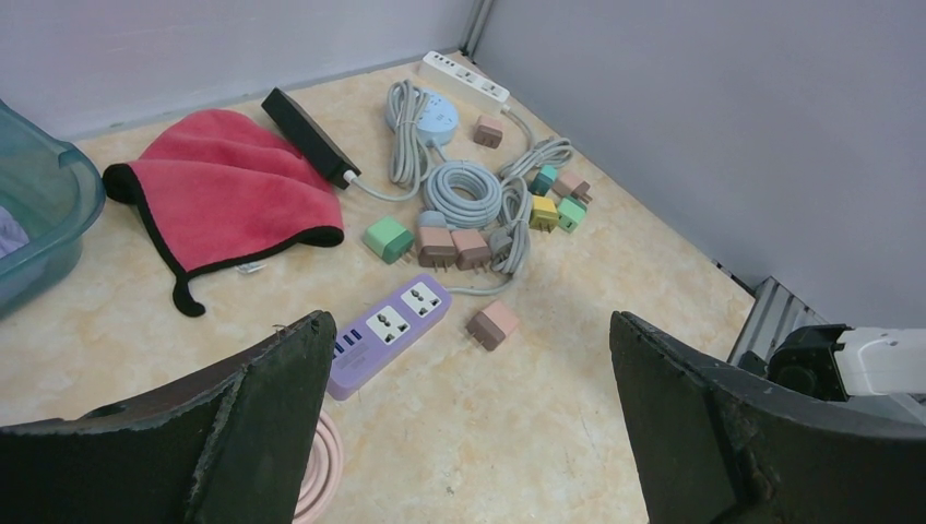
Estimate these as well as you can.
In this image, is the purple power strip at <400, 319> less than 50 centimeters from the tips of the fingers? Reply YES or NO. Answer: YES
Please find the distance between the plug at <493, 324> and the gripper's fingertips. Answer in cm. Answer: It measures 37.5 centimeters.
